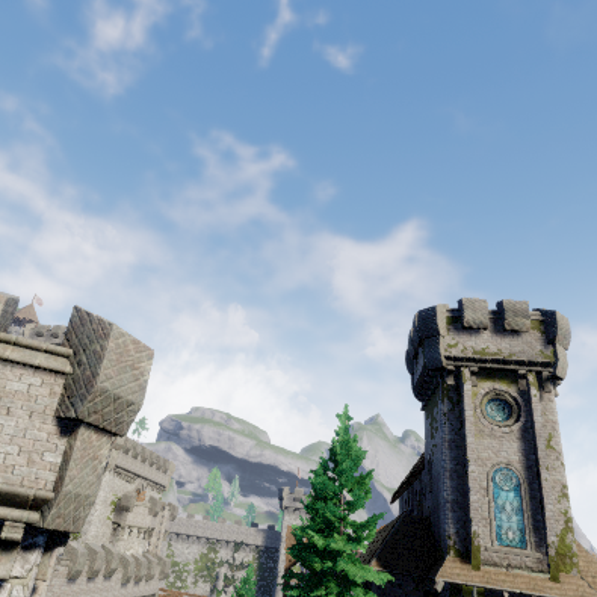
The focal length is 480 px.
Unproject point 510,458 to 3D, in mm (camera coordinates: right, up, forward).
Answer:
(10773, -8396, 26087)

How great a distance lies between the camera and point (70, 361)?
28.2 feet

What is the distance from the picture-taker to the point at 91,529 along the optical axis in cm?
5009

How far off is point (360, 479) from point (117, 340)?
1994 cm

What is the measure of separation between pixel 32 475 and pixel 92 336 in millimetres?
2573

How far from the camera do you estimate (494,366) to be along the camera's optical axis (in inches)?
1104

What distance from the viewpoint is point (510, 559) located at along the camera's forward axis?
23.9m

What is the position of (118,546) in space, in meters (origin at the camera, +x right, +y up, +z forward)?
(-20.93, -28.89, 53.40)

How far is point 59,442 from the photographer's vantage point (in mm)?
7997

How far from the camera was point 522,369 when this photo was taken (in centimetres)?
2789

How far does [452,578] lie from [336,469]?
23.2 feet

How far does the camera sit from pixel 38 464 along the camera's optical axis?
772 centimetres

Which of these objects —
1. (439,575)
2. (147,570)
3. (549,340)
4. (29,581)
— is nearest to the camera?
(29,581)

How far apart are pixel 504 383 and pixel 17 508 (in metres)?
26.0

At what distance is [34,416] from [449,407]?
78.4ft

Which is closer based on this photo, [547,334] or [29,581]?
[29,581]

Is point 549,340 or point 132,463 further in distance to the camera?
point 132,463

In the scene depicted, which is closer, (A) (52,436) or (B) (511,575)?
(A) (52,436)

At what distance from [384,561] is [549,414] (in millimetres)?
11837

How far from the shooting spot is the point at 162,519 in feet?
199

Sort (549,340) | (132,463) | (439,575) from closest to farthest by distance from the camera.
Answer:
(439,575) < (549,340) < (132,463)

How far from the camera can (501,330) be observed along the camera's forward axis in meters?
28.9

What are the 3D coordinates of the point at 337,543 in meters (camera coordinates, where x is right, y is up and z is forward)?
(1.72, -11.39, 22.35)
